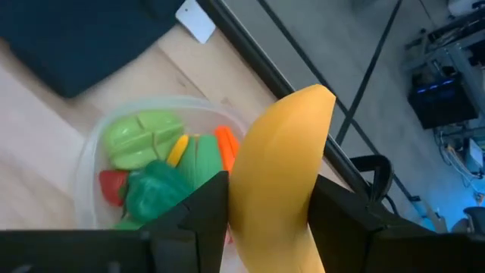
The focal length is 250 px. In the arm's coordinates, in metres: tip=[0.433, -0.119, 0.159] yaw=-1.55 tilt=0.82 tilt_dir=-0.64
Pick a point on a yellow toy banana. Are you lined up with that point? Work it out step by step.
Yellow toy banana: pixel (280, 167)
Spot straight below the gripper: (184, 189)
Offset right in the picture ≈ -0.014 m (measured in the arm's xy plane; from this camera angle, the point appears right of the landing spot)
Offset up in the picture ≈ 0.002 m
Picture right, in the arm's axes = (cos(yaw), sin(yaw)) = (cos(-1.55), sin(-1.55)) = (0.021, -1.000)
Picture up, in the arm's axes = (-sin(yaw), cos(yaw)) = (1.000, 0.021)
Move = offset right × picture right + offset up × picture up = -0.014 × (0.021, -1.000) + 0.002 × (1.000, 0.021) = (0.002, 0.014) m
Target = tip + move = (0.433, -0.119) + (0.002, 0.014) = (0.435, -0.105) m
Distance to move = √(0.002² + 0.014²) = 0.014 m
Lined up (within 0.02 m)? 0.014 < 0.02, so yes
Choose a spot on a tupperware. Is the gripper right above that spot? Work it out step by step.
Tupperware: pixel (86, 171)
Spot straight below the gripper: (184, 189)
Offset right in the picture ≈ -0.067 m
Offset up in the picture ≈ 0.012 m
Picture right, in the arm's axes = (cos(yaw), sin(yaw)) = (cos(-1.55), sin(-1.55)) = (0.021, -1.000)
Picture up, in the arm's axes = (-sin(yaw), cos(yaw)) = (1.000, 0.021)
Move = offset right × picture right + offset up × picture up = -0.067 × (0.021, -1.000) + 0.012 × (1.000, 0.021) = (0.011, 0.067) m
Target = tip + move = (0.433, -0.119) + (0.011, 0.067) = (0.444, -0.052) m
Distance to move = √(0.011² + 0.067²) = 0.068 m
Lined up (within 0.02 m)? 0.068 ≥ 0.02, so no
